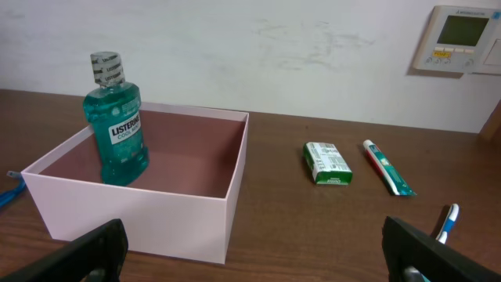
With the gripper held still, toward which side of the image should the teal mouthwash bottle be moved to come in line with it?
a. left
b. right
b
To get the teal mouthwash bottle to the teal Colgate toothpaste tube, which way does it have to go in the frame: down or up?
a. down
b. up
a
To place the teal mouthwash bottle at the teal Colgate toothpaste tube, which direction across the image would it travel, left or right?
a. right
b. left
a
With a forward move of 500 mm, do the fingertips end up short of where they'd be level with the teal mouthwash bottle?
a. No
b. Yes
a
